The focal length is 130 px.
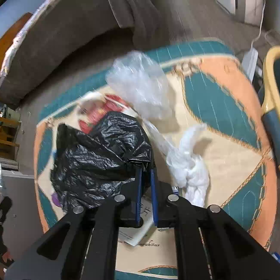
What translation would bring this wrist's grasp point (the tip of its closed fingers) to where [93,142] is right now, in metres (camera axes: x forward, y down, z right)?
(0.008, -0.034, -0.057)

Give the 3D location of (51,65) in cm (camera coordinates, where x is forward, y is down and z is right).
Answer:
(67.5, -53.1, -63.8)

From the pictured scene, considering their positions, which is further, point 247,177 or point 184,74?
point 184,74

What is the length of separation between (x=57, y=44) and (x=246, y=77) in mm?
887

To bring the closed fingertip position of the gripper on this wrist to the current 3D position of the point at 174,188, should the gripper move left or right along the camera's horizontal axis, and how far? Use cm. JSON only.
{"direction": "right", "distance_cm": 3.2}

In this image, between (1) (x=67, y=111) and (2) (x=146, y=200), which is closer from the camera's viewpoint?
(2) (x=146, y=200)

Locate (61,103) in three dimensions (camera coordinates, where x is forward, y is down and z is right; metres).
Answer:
(0.269, -0.087, -0.188)

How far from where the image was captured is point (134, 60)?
0.157 meters

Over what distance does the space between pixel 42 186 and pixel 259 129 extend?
1.460ft

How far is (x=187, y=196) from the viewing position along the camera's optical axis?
0.425 feet

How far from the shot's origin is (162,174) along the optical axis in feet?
0.510

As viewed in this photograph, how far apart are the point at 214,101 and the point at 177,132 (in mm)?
65

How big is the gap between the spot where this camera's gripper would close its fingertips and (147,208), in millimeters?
44

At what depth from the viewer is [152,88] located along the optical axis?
0.151m

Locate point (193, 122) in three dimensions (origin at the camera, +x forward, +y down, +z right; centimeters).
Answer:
(15.6, -2.2, 6.7)

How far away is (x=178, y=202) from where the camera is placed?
0.071 m

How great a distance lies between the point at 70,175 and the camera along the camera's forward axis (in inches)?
5.12

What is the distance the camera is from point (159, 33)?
1.756 feet

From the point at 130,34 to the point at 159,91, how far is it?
74.1 cm

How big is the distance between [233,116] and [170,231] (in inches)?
6.57

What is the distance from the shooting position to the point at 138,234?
0.136 meters

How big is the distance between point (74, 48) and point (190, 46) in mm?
717

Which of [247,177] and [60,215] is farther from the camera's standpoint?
[60,215]

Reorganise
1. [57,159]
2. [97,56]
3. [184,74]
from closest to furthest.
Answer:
[57,159], [184,74], [97,56]

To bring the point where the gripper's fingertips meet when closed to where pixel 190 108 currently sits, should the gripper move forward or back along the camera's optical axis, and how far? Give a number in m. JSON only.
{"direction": "forward", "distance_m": 0.031}

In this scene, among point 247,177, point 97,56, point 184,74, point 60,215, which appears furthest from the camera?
point 97,56

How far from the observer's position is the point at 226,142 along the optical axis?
5.18 inches
